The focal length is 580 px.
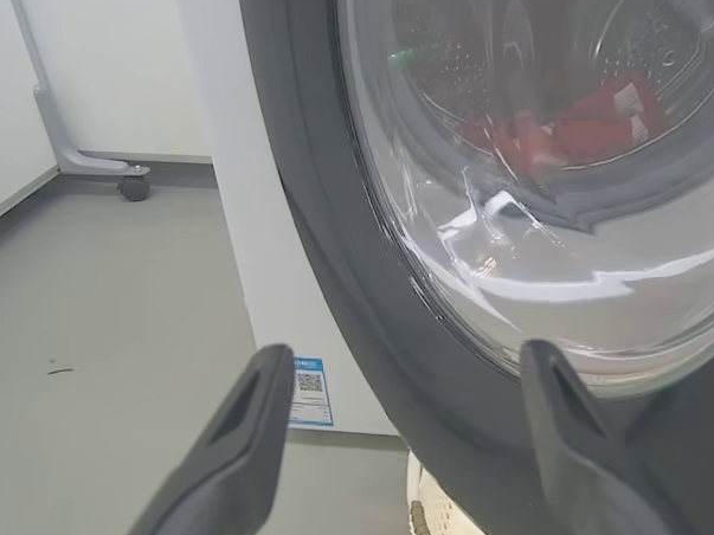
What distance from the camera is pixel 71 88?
121.1cm

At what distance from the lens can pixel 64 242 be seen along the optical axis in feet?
3.749

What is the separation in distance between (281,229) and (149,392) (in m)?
0.382

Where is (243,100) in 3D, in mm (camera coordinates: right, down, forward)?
(-86, -128, 458)

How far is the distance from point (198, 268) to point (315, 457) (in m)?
0.488

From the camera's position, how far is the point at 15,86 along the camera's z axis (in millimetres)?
1157

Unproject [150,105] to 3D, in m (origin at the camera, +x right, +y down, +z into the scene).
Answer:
(-0.408, -0.320, 1.197)

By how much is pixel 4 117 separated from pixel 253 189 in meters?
0.875

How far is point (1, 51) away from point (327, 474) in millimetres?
1008

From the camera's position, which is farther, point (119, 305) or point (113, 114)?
point (113, 114)

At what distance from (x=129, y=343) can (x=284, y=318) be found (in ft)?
1.282

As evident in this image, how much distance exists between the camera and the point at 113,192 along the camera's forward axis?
133.9 centimetres

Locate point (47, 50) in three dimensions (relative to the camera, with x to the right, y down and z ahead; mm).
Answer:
(-601, -423, 1178)

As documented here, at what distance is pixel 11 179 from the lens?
3.771 ft

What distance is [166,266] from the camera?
3.422 feet

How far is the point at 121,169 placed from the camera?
1243 mm

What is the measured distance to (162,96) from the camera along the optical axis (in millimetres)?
1183

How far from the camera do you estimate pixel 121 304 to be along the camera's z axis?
3.105 feet

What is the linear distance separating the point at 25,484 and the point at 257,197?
44.3 cm
